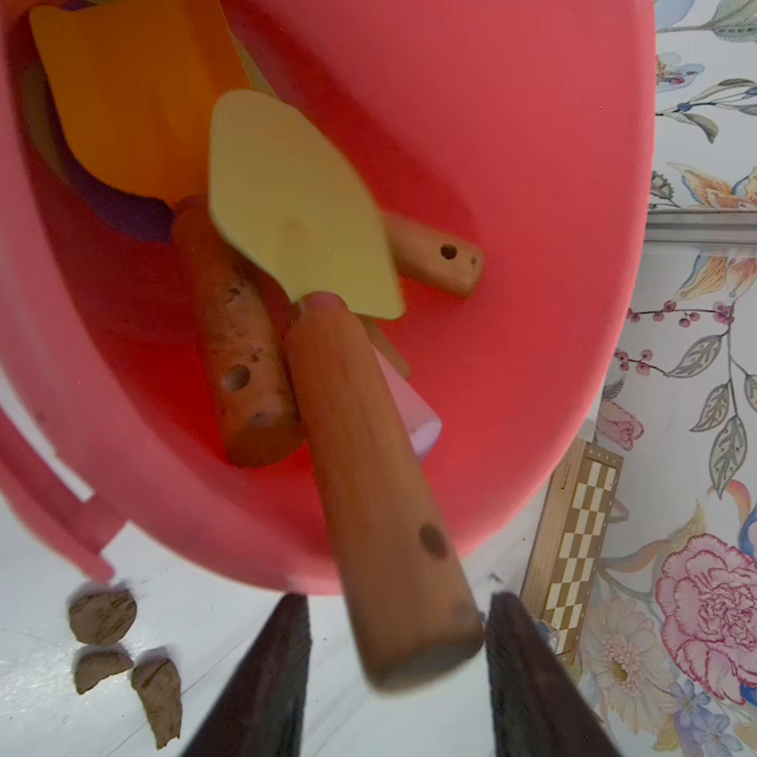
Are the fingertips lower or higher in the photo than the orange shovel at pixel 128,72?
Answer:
Lower
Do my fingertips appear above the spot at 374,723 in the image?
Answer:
Yes
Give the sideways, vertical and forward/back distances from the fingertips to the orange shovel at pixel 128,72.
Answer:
Left by 10.1 cm / up by 8.4 cm / forward by 14.9 cm
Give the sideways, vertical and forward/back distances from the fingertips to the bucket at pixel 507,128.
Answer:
Right by 4.4 cm / up by 6.4 cm / forward by 16.5 cm
